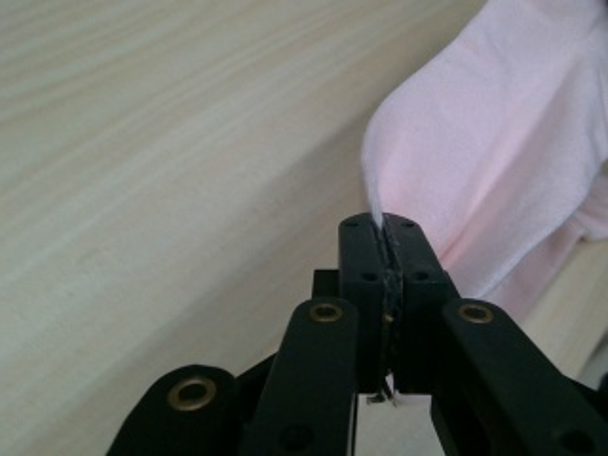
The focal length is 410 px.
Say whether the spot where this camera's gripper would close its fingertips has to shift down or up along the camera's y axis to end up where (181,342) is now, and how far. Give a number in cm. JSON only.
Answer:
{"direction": "down", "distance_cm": 3.6}

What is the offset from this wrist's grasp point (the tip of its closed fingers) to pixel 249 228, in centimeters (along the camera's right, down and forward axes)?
(-4.3, -0.7, 7.0)

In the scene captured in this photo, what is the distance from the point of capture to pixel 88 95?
0.645ft

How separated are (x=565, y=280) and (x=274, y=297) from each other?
14.3 centimetres

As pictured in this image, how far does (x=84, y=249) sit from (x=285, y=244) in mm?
79

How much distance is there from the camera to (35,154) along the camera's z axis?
18.2 cm

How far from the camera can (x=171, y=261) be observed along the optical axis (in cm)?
17.2

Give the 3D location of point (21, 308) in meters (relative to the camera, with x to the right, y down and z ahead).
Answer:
(-0.102, 0.029, 0.158)

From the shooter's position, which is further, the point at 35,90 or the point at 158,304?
the point at 35,90

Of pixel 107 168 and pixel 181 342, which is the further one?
pixel 107 168

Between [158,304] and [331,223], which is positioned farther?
[331,223]

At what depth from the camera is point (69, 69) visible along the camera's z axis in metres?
0.201

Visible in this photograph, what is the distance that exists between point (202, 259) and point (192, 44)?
117 millimetres

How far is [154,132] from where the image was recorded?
194mm

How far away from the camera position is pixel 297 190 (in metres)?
0.192

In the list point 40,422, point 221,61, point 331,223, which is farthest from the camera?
point 221,61

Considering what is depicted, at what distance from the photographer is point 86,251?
0.169 metres

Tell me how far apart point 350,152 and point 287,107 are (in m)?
0.039

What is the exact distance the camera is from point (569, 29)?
14.9cm

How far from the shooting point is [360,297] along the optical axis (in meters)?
0.077

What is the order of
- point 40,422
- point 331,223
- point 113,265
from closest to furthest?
point 40,422, point 113,265, point 331,223

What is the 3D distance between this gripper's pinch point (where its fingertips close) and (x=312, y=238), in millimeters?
74

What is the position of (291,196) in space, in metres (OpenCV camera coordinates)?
(-0.005, -0.014, 0.191)

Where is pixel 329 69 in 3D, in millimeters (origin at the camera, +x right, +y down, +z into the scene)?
(14, -87, 224)

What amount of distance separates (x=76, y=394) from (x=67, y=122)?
11.4 centimetres

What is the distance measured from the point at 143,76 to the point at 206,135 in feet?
0.144

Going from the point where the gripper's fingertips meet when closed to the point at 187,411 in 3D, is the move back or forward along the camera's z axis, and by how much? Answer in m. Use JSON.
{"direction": "back", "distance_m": 0.056}
